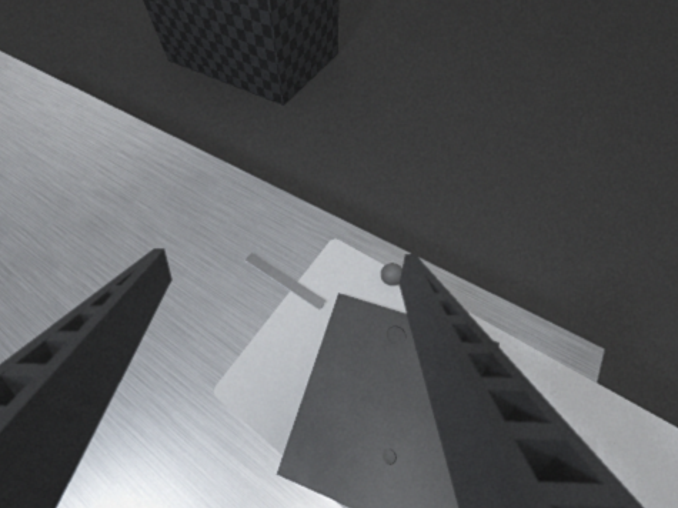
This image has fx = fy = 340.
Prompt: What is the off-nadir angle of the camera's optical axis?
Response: 30 deg

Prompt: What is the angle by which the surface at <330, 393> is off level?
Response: 0 deg

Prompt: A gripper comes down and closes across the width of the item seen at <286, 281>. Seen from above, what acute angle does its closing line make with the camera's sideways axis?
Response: 59 deg

